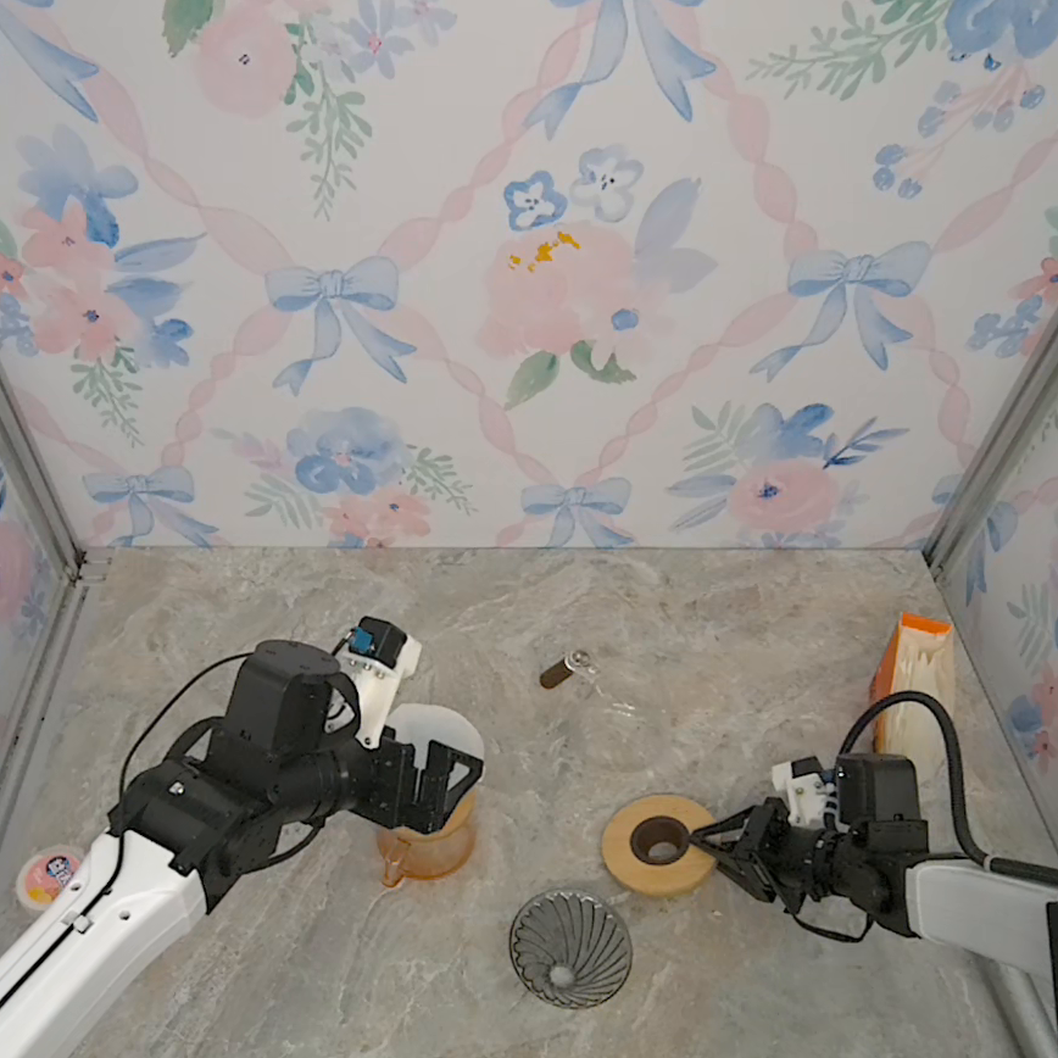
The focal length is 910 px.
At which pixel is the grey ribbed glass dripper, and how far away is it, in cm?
(571, 947), 85.8 cm
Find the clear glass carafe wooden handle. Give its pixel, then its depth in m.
(560, 668), 1.008 m
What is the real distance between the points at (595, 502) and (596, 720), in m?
0.317
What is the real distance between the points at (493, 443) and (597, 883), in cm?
54.6
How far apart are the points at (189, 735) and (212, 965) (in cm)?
38.8
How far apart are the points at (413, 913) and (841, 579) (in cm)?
72.9
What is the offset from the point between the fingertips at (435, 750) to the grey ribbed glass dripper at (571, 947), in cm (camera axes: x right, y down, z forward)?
12.6, 19.7, 9.5
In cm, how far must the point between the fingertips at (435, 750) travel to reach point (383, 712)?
10.7
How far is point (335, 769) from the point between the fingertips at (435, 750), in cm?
14.2
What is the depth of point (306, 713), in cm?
58.4
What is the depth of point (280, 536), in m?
1.241
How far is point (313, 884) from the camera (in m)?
0.936
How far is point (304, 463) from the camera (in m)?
1.154
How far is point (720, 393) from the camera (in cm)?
108.0
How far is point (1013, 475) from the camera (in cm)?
112.2
